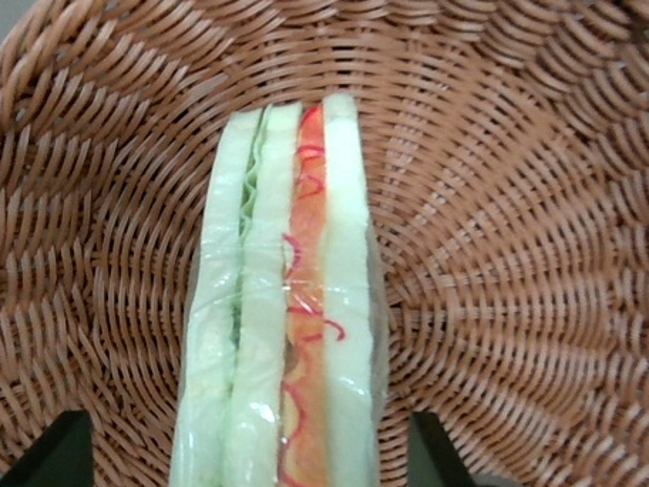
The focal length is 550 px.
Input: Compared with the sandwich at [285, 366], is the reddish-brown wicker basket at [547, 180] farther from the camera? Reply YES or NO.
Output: YES
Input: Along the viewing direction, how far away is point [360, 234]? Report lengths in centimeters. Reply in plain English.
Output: The camera sees point [360, 234] at a depth of 15.8cm.
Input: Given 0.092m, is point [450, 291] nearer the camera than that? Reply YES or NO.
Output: NO
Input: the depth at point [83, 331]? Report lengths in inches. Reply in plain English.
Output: Looking through the camera, point [83, 331] is about 8.9in away.
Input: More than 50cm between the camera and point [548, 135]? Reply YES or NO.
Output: NO
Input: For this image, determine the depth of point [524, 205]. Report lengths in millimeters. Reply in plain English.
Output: Measured from the camera, point [524, 205] is 212mm away.
